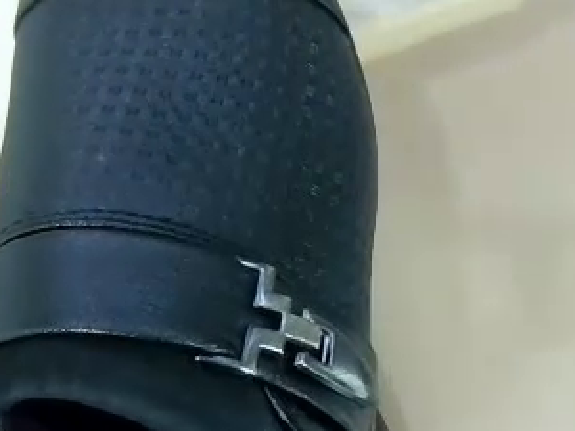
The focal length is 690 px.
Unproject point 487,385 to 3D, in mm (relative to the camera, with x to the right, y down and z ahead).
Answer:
(129, 107, 422)

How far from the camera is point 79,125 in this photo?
0.128m

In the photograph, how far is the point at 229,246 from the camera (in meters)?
0.122

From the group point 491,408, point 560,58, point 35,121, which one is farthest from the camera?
point 491,408

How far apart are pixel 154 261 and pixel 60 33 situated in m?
0.060

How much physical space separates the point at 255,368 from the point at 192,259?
0.84 inches

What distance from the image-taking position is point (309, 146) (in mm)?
143

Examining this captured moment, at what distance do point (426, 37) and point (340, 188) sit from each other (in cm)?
28.0

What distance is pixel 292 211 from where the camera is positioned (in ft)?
0.440

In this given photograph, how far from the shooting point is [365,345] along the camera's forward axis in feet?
0.452

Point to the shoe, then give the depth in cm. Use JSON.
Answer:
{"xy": [173, 213], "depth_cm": 12.0}

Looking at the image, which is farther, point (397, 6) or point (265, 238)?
point (397, 6)

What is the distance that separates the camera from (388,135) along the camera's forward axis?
1.346ft

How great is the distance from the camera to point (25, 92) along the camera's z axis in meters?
0.139

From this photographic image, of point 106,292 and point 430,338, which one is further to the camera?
point 430,338

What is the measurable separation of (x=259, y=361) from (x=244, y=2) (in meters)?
0.078

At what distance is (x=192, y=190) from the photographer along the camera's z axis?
12.4 centimetres

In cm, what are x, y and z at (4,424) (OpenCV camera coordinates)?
(-5.1, 3.6, 11.2)
